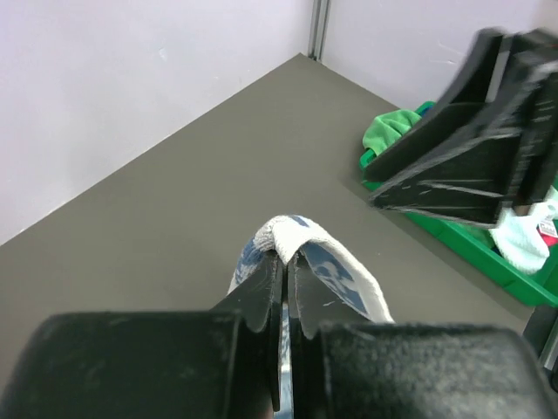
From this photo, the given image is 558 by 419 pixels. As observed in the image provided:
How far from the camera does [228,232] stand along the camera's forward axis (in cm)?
58.4

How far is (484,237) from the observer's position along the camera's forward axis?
55.0 cm

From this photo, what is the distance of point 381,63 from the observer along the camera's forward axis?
2.636 feet

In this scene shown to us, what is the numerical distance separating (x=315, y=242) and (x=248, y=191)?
497mm

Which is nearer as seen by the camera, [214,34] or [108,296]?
[108,296]

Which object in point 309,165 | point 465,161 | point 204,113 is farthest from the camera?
point 204,113

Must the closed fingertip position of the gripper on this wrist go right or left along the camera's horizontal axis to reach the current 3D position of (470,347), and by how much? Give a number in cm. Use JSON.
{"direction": "right", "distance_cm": 1.7}

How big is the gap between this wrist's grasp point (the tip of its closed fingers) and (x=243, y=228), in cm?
44.6

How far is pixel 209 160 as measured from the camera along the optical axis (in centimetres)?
66.6

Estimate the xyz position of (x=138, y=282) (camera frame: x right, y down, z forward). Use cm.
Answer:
(-22.7, 11.3, 52.9)

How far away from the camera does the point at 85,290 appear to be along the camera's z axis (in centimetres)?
51.7

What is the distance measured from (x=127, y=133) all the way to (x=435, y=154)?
0.563 metres

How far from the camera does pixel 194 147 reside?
68.1 cm

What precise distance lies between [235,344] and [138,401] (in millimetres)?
12

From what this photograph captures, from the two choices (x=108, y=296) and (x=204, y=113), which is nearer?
(x=108, y=296)

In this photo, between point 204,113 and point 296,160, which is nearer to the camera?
point 296,160

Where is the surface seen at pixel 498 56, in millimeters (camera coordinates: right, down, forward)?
(131, -94, 205)

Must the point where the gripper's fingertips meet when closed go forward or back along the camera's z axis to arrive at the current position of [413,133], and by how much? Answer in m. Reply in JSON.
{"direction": "forward", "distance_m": 0.090}

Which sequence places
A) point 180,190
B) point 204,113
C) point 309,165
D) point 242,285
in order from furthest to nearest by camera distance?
point 204,113 > point 309,165 > point 180,190 > point 242,285

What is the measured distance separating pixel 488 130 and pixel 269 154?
1.720 ft

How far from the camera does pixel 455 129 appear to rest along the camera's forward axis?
0.230m

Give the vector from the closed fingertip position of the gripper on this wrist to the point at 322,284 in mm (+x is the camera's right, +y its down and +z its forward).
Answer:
(10, 2, -50)

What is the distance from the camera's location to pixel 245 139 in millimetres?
702

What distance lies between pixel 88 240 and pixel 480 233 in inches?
25.49

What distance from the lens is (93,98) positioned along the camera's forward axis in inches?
20.70

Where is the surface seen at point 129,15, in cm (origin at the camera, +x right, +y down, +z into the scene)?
(-22.6, -28.5, 49.3)

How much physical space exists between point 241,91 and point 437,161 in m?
0.655
